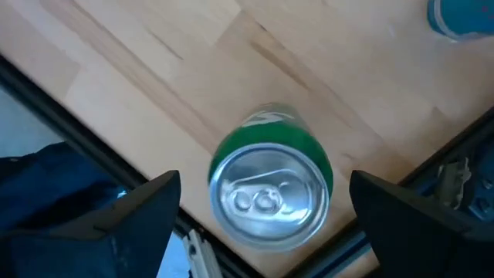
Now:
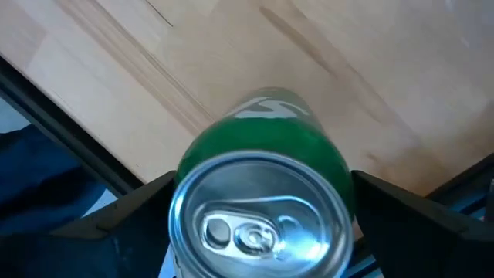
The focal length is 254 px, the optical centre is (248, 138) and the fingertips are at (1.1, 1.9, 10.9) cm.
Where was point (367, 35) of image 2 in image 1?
[335, 60]
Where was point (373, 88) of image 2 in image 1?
[344, 100]
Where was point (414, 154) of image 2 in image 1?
[380, 151]
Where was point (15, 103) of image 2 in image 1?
[50, 123]
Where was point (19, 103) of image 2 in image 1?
[55, 125]
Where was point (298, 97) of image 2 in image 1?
[286, 108]
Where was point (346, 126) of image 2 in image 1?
[327, 132]
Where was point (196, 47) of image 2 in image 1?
[202, 75]
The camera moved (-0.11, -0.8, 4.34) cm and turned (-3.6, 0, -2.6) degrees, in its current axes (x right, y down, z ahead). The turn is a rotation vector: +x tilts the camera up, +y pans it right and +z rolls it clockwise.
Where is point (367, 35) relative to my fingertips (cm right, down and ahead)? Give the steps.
Match in image 1: (335, 60)
Lens distortion: small
With the camera's turn undone = (335, 60) rotated by (3.6, 0, 2.6) degrees = (341, 46)
Shift in x = 341 - 367 = -26 px
Pixels from centre = 341 - 248 = 93 px
Depth = (focal length × move right - pixels from centre × move ahead) / shift = (254 × (-0.11) - 93 × 4.34) / (-26) = (-27.94 - 403.62) / (-26) = -431.56 / (-26) = 16.6 cm
Right of the camera = (x - centre x) × depth / focal length = (367 - 248) × 16.6 / 254 = 7.8 cm
Down from the camera = (y - centre y) × depth / focal length = (35 - 138) × 16.6 / 254 = -6.7 cm
From the fingertips = (right, down, depth) - fingertips = (7.8, -6.7, 16.6) - (1.1, 1.9, 10.9) = (6.7, -8.6, 5.7) cm
Is that point where the fingertips would close? no
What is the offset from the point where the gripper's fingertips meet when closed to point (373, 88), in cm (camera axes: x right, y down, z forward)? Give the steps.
Match in image 1: (344, 100)
Lens distortion: small
With the camera's turn undone = (344, 100) rotated by (3.6, 0, 2.6) degrees = (347, 88)
Shift in x = 347 - 373 = -26 px
Pixels from centre = 347 - 248 = 99 px
Depth = (focal length × move right - pixels from centre × move ahead) / shift = (254 × (-0.11) - 99 × 4.34) / (-26) = (-27.94 - 429.66) / (-26) = -457.6 / (-26) = 17.6 cm
Right of the camera = (x - centre x) × depth / focal length = (373 - 248) × 17.6 / 254 = 8.7 cm
Down from the camera = (y - centre y) × depth / focal length = (88 - 138) × 17.6 / 254 = -3.5 cm
From the fingertips = (right, down, depth) - fingertips = (8.7, -3.5, 17.6) - (1.1, 1.9, 10.9) = (7.6, -5.4, 6.7) cm
Is that point where the fingertips would close? no
